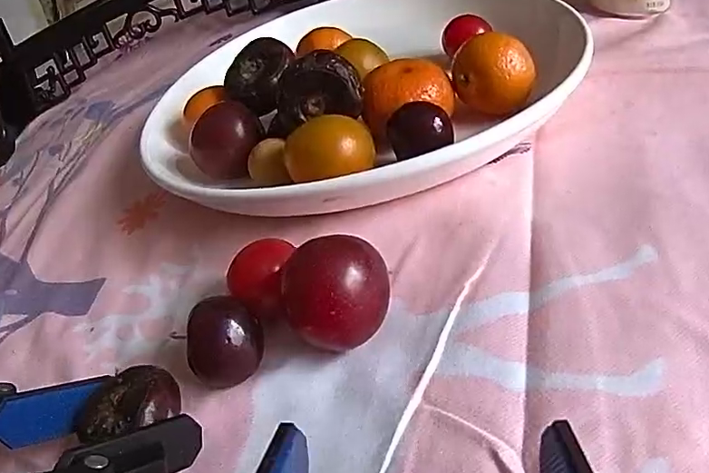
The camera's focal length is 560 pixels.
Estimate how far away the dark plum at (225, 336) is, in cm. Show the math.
Physical span ≈ 3.2 cm
Opposite edges: (225, 295), (225, 387)
Span in pixels = 387 - 295 = 92 px
Distance = focal length × physical span / span in pixels = 560 × 3.2 / 92 = 19.5 cm
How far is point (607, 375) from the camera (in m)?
0.16
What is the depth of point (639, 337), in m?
0.17
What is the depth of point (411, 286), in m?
0.21
